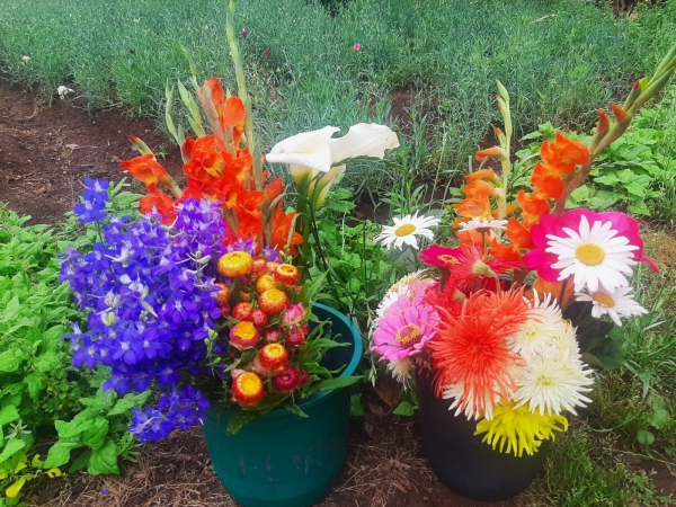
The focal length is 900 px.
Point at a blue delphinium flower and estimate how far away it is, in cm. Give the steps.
Location: (148, 304)
Opposite edges: (105, 183), (157, 437)
Span in the image = sqrt((157 - 105)^2 + (437 - 183)^2) = 259 px
True span ≈ 41.3 cm
Depth = focal length * true span / span in the image = 900 * 41.3 / 259 = 143.5 cm
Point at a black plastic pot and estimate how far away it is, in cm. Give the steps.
Location: (470, 452)
Opposite edges: (416, 380), (518, 492)
Span in the image = sqrt((518 - 416)^2 + (492 - 380)^2) = 151 px
True span ≈ 28.1 cm
Depth = focal length * true span / span in the image = 900 * 28.1 / 151 = 167.5 cm
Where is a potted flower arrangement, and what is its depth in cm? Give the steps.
Location: (513, 307)
Opposite edges: (445, 482), (675, 46)
Span in the image = sqrt((675 - 445)^2 + (482 - 46)^2) = 493 px
True span ≈ 81.5 cm
Depth = focal length * true span / span in the image = 900 * 81.5 / 493 = 148.8 cm
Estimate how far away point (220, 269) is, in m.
1.45
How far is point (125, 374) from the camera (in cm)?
142.8
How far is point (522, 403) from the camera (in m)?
1.44
